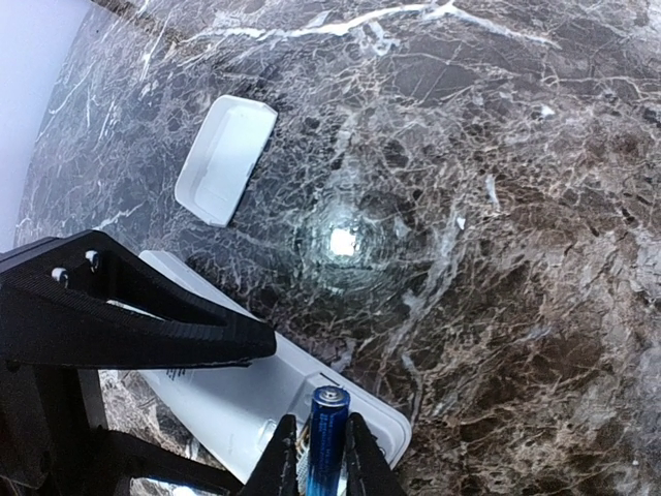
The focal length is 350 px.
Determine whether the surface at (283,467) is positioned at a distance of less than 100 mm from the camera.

Yes.

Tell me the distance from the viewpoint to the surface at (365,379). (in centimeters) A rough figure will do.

11

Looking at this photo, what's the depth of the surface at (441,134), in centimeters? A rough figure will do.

11

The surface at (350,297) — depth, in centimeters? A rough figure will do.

12

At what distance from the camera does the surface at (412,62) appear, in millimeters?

114

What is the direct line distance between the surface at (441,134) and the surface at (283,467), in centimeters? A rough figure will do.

10

